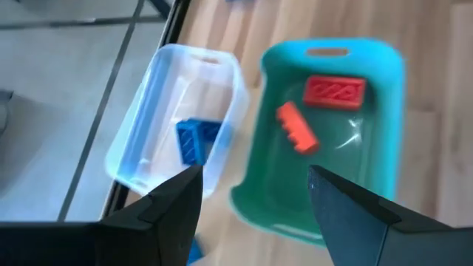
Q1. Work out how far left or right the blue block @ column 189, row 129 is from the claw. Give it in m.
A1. From here, 0.075m to the left.

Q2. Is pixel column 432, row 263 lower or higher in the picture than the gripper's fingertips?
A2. Pixel column 432, row 263 is lower in the picture.

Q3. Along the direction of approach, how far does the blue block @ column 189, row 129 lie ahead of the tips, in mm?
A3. Still 202mm.

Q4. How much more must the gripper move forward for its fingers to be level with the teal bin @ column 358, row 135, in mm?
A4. I'd say 172mm.

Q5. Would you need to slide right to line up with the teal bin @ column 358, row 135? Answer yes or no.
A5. Yes.

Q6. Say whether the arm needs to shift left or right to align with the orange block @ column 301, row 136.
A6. Right, that's it.

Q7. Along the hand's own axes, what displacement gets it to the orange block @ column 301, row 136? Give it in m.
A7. Go 0.063m to the right, 0.042m down and 0.167m forward.

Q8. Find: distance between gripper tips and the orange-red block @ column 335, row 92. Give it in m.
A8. 0.225m, roughly.

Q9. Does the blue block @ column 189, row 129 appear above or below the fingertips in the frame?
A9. In the frame, the blue block @ column 189, row 129 is above the fingertips.

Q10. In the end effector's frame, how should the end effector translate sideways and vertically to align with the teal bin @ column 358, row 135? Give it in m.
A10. To line the gripper up with the teal bin @ column 358, row 135 in its own frame, it should move 0.134m to the right and 0.043m down.

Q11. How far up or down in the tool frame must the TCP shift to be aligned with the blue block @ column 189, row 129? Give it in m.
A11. In gripper coordinates, the vertical correction needed to align with the blue block @ column 189, row 129 is 0.045m down.

